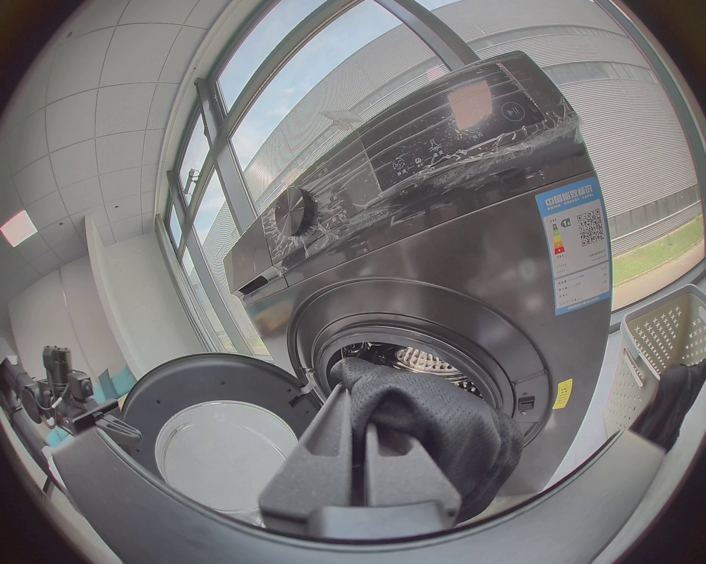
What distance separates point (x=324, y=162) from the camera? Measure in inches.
7.2 in
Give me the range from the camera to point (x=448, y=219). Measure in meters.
0.147 m
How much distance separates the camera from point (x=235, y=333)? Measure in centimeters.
215.3 cm
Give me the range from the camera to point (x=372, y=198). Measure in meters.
0.163 m
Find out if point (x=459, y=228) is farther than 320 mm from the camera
no
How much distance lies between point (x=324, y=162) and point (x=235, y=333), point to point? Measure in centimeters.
258.3 cm
